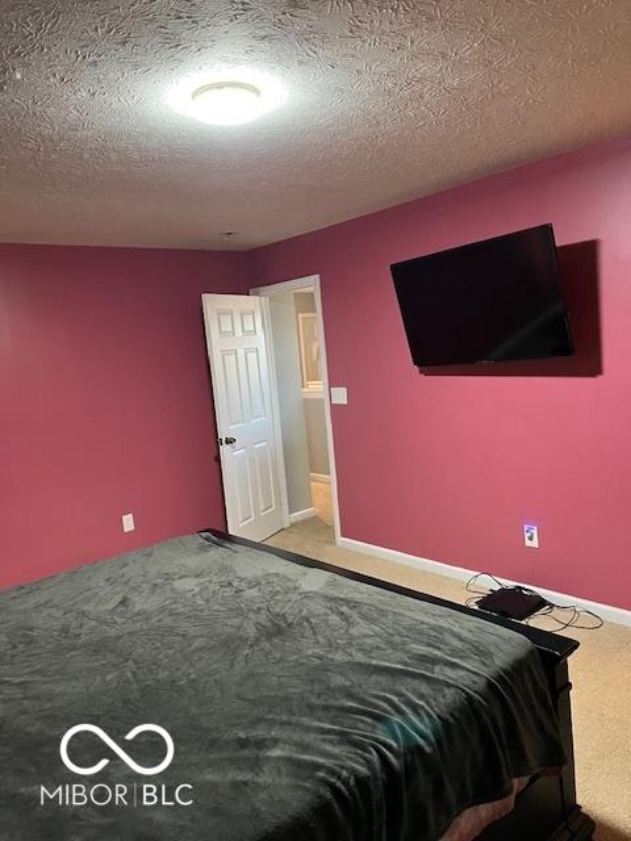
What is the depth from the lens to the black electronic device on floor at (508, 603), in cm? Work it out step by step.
Edge pixels: (483, 595), (547, 607)
Physical size across the view: about 35.0 cm
Size in the image = sqrt((547 - 483)^2 + (607 - 595)^2) = 65 px
Focal length: about 610 px
Distance from the camera = focal length * physical size / size in the image = 610 * 35.0 / 65 = 328.5 cm
